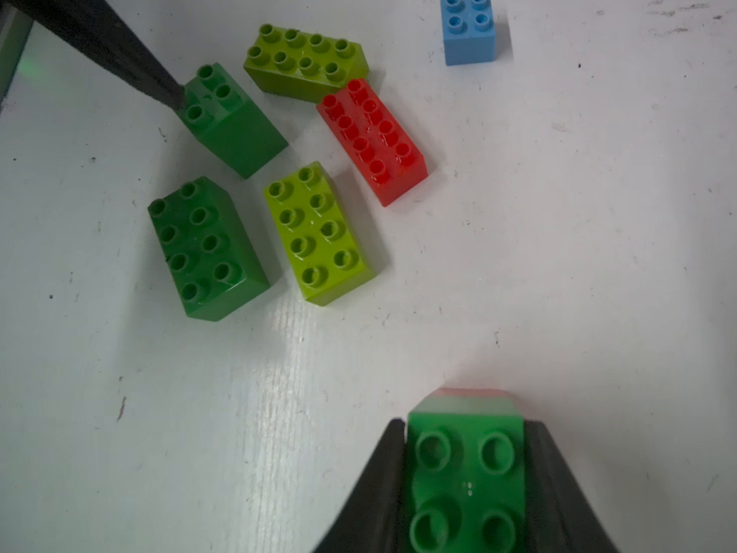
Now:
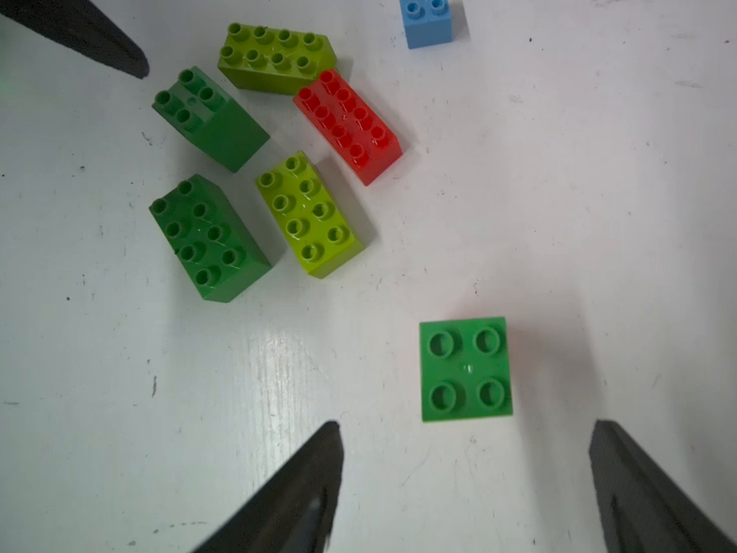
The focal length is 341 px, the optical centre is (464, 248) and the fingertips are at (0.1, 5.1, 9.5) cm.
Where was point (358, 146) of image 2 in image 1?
[380, 162]
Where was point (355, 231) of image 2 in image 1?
[365, 257]
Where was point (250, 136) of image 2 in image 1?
[266, 141]
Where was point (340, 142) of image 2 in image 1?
[361, 156]
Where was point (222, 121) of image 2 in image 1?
[236, 122]
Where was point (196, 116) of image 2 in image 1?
[209, 114]
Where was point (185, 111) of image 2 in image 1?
[197, 107]
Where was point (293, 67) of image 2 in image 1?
[321, 73]
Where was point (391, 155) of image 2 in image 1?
[415, 175]
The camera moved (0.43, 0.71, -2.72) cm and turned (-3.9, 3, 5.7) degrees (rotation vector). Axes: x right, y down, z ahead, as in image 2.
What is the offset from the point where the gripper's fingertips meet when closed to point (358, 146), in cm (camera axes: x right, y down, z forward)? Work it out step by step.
Same point in image 1: (380, 162)
Lens distortion: small, but non-square pixels can throw off triangulation
Depth by eye ≈ 20.1 cm
Right of the camera ≈ -6.3 cm
Down from the camera ≈ -5.6 cm
From the fingertips = (right, down, depth) - fingertips = (-6.3, -5.6, 20.1) - (0.1, 5.1, 9.5) = (-6.4, -10.7, 10.6) cm
Would closing now pinch that exact spot? no
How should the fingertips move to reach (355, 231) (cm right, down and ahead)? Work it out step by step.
Same point in image 1: (365, 257)
Lens distortion: small, but non-square pixels can throw off triangulation
Depth by eye ≈ 20.3 cm
Right of the camera = (x - centre x) × depth / focal length = (355 - 464) × 20.3 / 341 = -6.5 cm
Down from the camera = (y - centre y) × depth / focal length = (231 - 248) × 20.3 / 341 = -1.0 cm
From the fingertips = (right, down, depth) - fingertips = (-6.5, -1.0, 20.3) - (0.1, 5.1, 9.5) = (-6.6, -6.1, 10.8) cm
Would closing now pinch that exact spot? no
